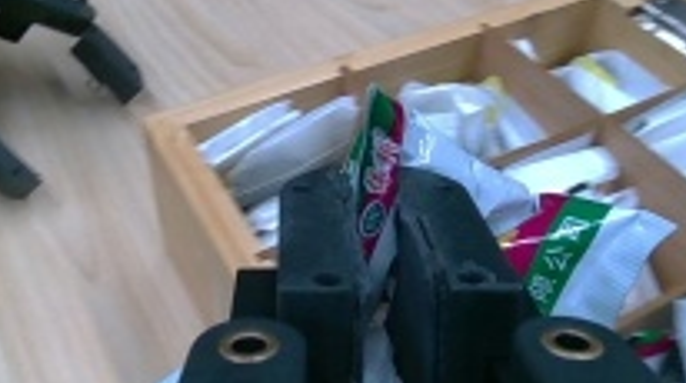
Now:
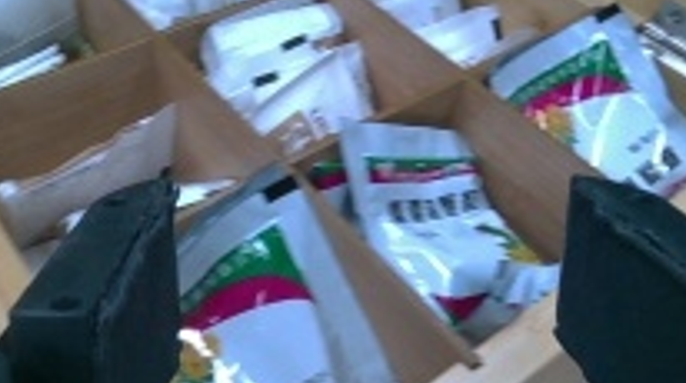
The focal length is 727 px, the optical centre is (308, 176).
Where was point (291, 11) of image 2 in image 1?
[571, 155]
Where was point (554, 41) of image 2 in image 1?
out of view
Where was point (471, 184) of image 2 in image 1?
out of view
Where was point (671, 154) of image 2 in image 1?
out of view
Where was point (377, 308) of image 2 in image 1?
out of view
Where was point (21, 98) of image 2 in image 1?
hidden
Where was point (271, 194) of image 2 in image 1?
hidden
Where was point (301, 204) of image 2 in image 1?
hidden
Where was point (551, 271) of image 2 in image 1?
out of view
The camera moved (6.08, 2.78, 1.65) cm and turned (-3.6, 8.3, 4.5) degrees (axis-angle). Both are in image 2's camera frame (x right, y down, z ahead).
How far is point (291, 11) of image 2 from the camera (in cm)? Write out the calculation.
Same point in image 1: (571, 155)
Lens distortion: small
Without the rotation = (571, 155) rotated by (3.6, -8.3, -4.5) degrees = (454, 95)
Disparity in x = 454 - 291 = 163 px
Pixels from centre = 454 - 308 = 146 px
Depth = (focal length * move right - pixels from centre * move ahead) / disparity = (727 * 6.08 - 146 * 1.65) / 163 = (4420.16 - 240.9) / 163 = 4179.26 / 163 = 25.6 cm
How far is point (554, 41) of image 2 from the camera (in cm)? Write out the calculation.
Same point in image 1: out of view, so can't triangulate
Depth by eye: about 24.0 cm
